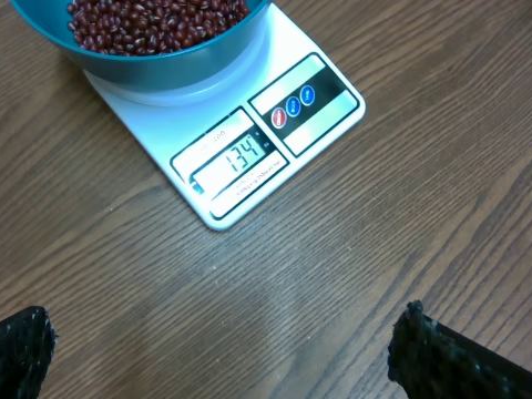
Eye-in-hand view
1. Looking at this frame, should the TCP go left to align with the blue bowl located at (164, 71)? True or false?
True
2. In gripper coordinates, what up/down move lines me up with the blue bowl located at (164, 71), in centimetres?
Up 4.9 cm
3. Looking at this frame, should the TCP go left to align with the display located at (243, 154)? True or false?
False
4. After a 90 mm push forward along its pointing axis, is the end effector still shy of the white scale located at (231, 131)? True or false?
True
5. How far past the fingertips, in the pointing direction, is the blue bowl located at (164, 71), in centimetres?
Around 13.9 cm
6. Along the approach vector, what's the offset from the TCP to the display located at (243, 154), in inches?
Around 6.9 in
